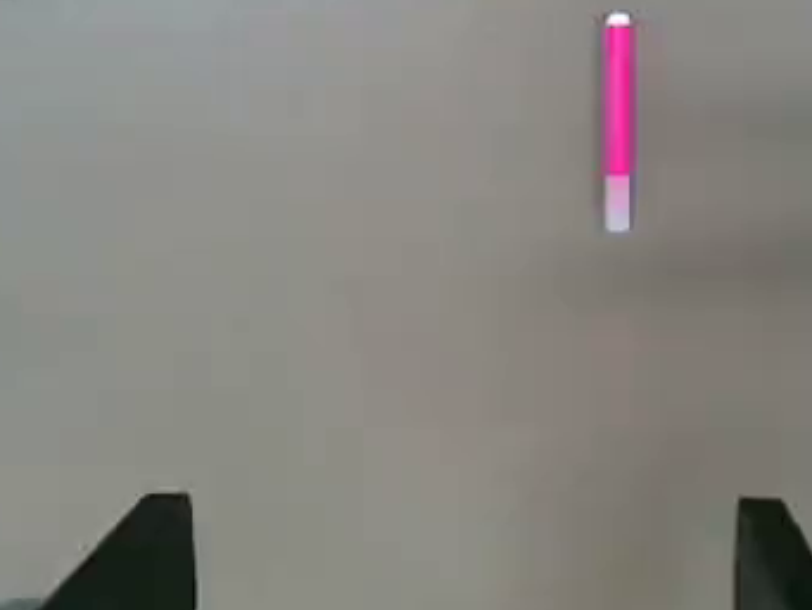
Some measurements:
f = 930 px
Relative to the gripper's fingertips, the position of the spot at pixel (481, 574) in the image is lower.
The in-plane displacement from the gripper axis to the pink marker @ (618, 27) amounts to 6.0 cm to the right and 11.0 cm up.
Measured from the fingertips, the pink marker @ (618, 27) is 43.2 cm away.
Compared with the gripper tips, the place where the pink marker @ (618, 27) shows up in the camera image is higher.
